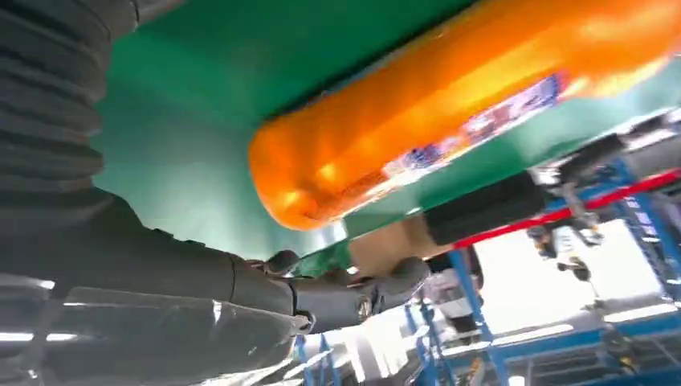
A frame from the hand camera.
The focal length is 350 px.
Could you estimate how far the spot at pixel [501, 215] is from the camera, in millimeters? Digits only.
738
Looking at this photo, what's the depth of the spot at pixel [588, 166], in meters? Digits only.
0.714
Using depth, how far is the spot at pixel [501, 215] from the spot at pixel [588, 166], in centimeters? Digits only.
20.1
